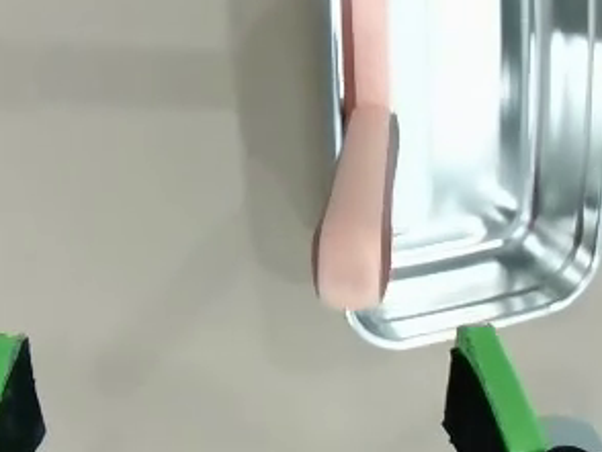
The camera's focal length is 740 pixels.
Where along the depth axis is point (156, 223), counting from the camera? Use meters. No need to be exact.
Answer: Roughly 0.33 m from the viewpoint.
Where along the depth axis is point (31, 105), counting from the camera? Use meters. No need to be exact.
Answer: Roughly 0.29 m from the viewpoint.
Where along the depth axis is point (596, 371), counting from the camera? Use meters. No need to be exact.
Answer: Roughly 0.44 m from the viewpoint.
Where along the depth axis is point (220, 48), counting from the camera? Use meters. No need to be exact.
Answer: Roughly 0.30 m from the viewpoint.
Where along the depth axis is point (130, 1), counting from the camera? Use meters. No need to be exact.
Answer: Roughly 0.29 m from the viewpoint.
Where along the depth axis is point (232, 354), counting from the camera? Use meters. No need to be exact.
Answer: Roughly 0.36 m from the viewpoint.
